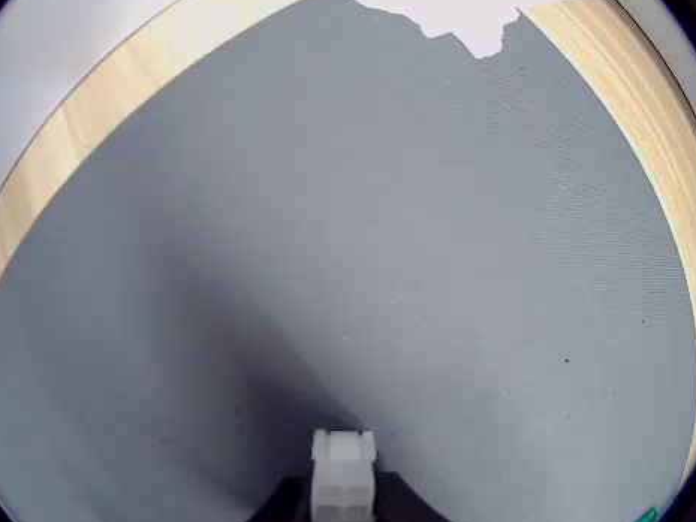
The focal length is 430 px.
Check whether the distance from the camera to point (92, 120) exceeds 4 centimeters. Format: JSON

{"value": true}

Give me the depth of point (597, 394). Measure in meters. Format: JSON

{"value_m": 0.085}

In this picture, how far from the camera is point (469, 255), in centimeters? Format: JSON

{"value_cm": 8.8}

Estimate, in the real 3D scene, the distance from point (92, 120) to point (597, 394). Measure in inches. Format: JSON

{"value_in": 6.2}

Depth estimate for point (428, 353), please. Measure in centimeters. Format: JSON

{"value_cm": 8.6}

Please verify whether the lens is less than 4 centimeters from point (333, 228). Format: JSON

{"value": false}

